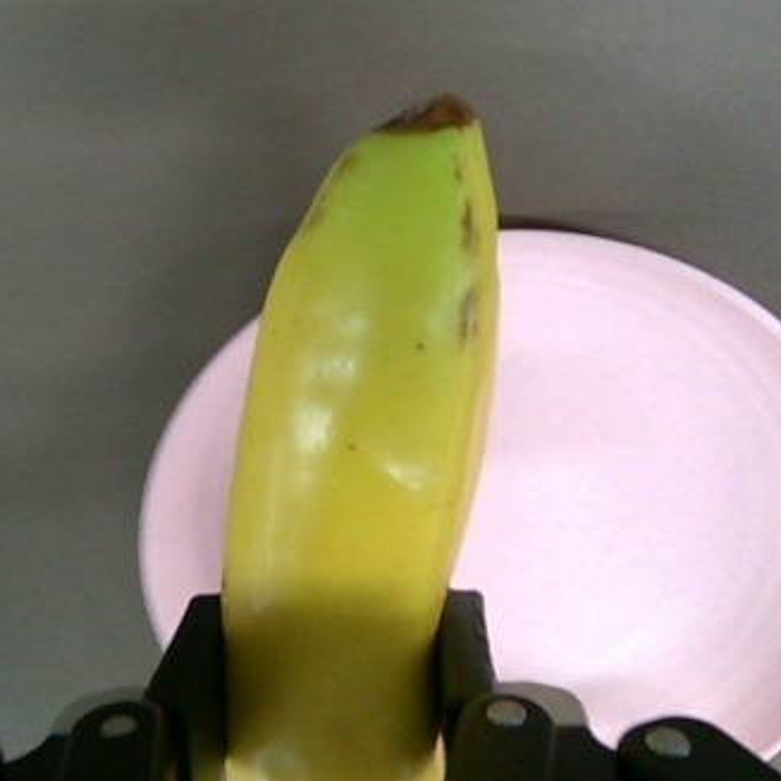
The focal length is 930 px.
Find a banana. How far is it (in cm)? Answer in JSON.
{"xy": [359, 450], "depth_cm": 12.4}
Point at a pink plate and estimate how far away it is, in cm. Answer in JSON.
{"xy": [672, 550], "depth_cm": 26.6}
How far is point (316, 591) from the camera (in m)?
0.13
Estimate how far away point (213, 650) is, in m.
0.14
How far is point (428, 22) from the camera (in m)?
0.22
